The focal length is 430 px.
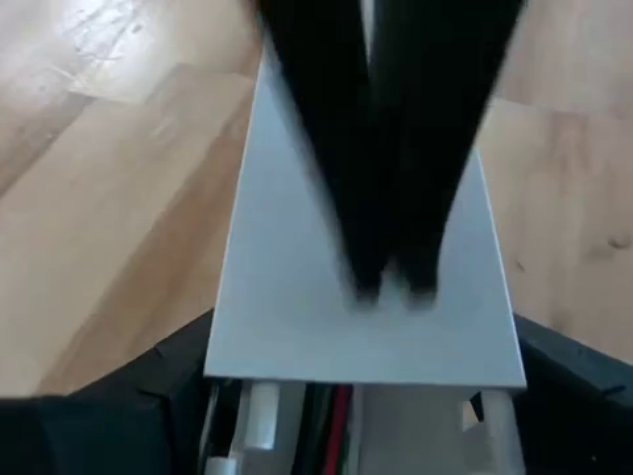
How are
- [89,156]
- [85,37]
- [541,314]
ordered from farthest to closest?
1. [85,37]
2. [89,156]
3. [541,314]

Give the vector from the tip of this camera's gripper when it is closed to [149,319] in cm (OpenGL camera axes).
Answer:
(-6.5, -0.8, -3.1)

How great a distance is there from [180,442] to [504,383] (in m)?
0.050

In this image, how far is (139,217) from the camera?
16.4cm

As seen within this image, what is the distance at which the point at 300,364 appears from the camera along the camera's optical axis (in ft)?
0.223

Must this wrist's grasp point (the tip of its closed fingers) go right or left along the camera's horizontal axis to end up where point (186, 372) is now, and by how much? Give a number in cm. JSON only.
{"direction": "left", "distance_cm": 3.1}

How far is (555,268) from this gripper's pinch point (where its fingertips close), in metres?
0.074

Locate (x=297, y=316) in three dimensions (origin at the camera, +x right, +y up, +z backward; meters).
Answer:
(-0.003, -0.013, -0.072)

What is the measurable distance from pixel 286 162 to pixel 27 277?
0.120 metres

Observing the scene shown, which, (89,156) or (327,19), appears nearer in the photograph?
(327,19)

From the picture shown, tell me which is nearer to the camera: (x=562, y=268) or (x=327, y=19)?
(x=327, y=19)

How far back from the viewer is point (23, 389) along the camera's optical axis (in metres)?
0.130

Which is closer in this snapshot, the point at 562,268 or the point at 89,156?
the point at 562,268

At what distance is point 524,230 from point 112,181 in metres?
0.159

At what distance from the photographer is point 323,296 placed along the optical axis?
0.075 metres

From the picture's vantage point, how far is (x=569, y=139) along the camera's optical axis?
0.168m

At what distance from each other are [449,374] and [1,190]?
0.192 m

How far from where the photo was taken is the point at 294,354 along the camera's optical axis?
0.069 meters

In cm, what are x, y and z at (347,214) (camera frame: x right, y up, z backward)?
(0.4, 0.3, -5.6)

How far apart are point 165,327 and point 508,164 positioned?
137 millimetres

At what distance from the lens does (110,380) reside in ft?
0.207

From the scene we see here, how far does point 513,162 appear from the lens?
0.162 m

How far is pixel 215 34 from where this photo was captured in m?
0.225

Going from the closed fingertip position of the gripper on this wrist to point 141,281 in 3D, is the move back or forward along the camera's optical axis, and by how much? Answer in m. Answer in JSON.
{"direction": "forward", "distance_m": 0.039}

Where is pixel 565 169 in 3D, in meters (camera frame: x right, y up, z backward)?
(0.094, 0.026, -0.160)

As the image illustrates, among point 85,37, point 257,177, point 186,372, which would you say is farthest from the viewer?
point 85,37

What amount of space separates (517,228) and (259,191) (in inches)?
3.97
